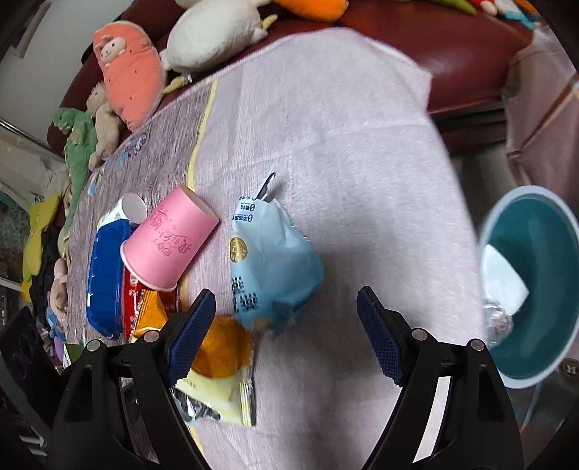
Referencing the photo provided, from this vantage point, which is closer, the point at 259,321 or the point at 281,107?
the point at 259,321

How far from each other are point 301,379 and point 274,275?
8.5cm

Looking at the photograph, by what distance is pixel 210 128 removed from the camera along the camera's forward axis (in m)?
0.265

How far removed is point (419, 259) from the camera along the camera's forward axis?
0.132m

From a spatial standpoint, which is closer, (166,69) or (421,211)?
(421,211)

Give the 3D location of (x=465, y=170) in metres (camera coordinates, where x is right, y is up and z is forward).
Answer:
(0.590, 0.205, 0.535)

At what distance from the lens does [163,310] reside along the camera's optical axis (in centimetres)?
15.7

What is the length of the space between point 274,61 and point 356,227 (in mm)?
278

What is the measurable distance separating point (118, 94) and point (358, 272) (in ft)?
2.953

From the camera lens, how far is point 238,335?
0.505ft

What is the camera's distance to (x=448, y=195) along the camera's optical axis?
0.133 m

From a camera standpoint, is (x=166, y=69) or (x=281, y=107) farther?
(x=166, y=69)

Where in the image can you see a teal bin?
(543,347)

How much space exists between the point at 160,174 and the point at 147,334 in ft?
0.935

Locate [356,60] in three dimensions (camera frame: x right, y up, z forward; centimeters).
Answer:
(8.6, 21.0, 20.1)

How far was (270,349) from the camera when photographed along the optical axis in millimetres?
156

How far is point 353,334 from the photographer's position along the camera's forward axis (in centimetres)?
13.7

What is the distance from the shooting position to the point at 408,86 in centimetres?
18.1
